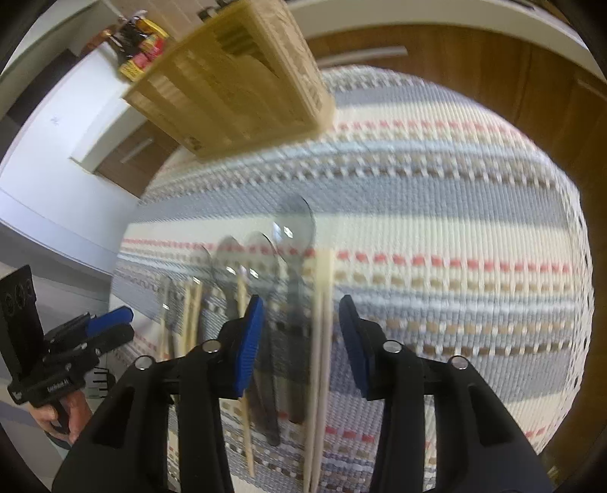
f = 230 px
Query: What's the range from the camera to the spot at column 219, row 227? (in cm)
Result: 22.5 cm
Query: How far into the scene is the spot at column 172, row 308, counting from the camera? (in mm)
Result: 221 mm
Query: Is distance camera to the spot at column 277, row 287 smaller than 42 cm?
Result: yes
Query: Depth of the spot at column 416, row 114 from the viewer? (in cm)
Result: 17.6 cm
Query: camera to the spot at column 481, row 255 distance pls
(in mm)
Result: 125 mm
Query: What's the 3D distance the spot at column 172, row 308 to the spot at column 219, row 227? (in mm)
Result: 104 mm
